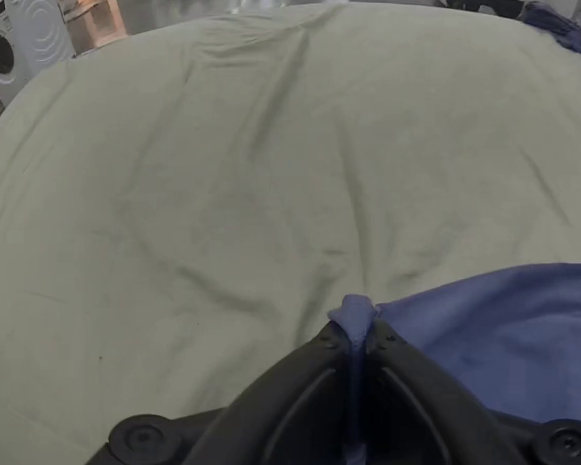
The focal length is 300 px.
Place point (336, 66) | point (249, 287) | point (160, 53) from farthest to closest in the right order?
point (160, 53)
point (336, 66)
point (249, 287)

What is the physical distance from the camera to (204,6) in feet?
7.361

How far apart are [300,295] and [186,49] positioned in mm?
490

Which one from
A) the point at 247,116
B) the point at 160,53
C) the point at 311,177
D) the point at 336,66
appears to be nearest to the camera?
the point at 311,177

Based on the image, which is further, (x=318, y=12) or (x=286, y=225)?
(x=318, y=12)

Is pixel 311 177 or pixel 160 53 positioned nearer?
pixel 311 177

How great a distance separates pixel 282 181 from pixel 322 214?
50mm

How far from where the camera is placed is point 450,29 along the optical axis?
17.03 inches

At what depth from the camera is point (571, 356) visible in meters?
0.136

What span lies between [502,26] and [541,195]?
1.867 ft

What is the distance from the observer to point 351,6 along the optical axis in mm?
511

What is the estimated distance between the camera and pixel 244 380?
177 mm

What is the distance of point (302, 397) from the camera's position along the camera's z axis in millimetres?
75

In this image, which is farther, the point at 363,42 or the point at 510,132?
the point at 363,42

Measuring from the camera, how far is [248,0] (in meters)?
2.157

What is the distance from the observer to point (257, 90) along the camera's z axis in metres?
0.343

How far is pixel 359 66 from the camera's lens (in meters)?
0.357

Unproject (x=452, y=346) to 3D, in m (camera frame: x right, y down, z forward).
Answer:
(0.096, 0.074, 0.158)

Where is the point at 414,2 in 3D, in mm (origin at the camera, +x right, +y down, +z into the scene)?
(917, -1862, 1749)

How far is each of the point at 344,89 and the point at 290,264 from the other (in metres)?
0.234

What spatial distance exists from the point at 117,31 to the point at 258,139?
3.402 m

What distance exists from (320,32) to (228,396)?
525 mm

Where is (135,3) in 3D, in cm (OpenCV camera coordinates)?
(-240.2, -298.7, 299.9)
